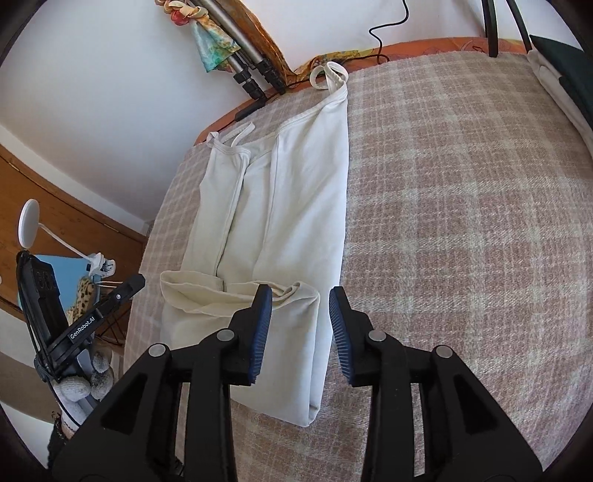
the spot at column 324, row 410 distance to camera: 11.5 cm
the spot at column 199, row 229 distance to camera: 27.5 cm
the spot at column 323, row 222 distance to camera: 17.7 cm
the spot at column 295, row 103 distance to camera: 30.2 cm
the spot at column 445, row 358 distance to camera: 5.8 cm
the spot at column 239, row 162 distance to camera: 29.2 cm
